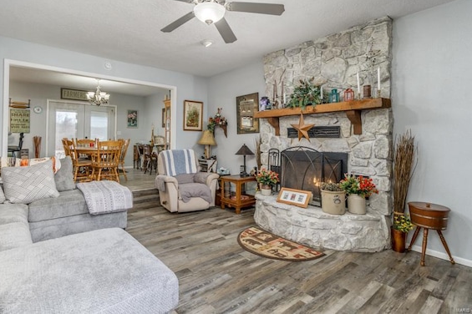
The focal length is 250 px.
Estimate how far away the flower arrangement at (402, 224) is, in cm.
260.4
